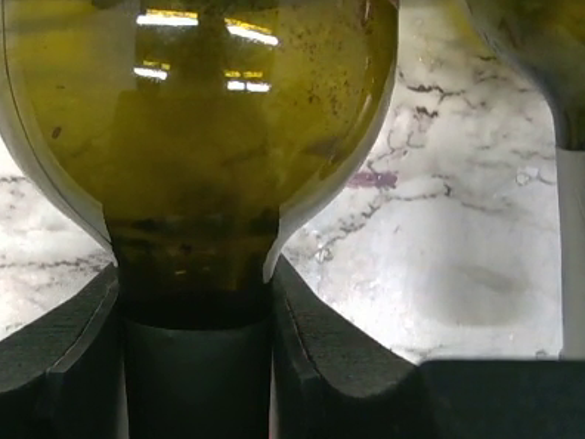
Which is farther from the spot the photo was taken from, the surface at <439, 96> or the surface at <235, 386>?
The surface at <439, 96>
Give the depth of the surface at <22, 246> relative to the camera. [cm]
15.0 cm
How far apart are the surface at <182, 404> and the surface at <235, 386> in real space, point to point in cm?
1.0 cm
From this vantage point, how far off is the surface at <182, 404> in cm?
10.5 cm
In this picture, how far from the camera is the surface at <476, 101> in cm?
17.5 cm
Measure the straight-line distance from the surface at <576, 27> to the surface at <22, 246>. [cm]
14.0 cm
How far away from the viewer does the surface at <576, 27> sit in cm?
11.8 cm
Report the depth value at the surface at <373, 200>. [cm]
17.2 cm
